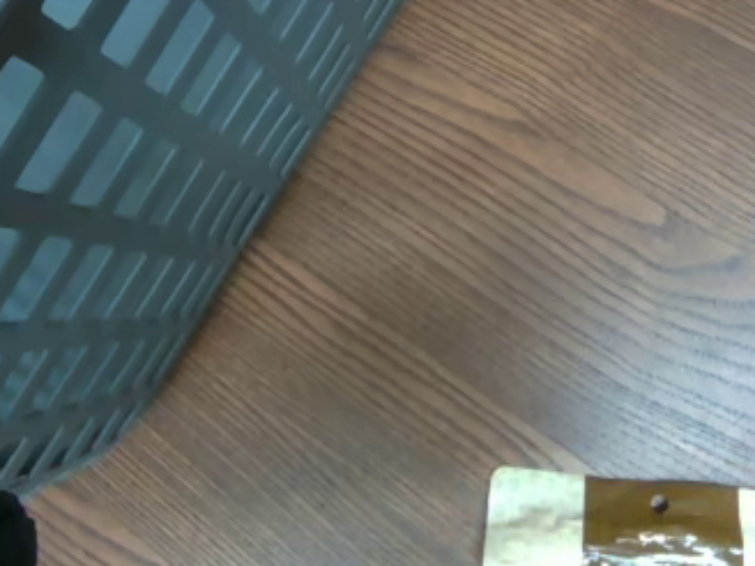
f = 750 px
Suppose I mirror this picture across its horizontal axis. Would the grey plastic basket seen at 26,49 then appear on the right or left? left
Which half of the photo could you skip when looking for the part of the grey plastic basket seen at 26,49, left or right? right
